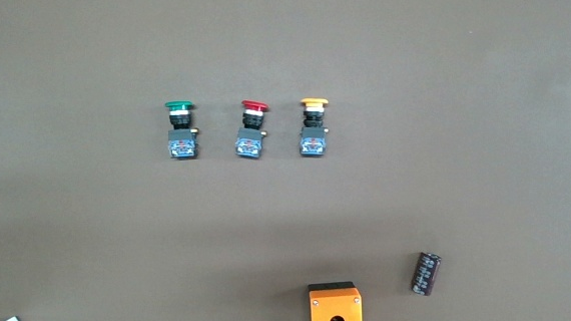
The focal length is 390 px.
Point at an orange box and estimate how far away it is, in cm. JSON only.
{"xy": [335, 301], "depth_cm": 55.2}
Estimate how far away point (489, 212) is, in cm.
60.5
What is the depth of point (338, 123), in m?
0.580
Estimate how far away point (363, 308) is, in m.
0.617
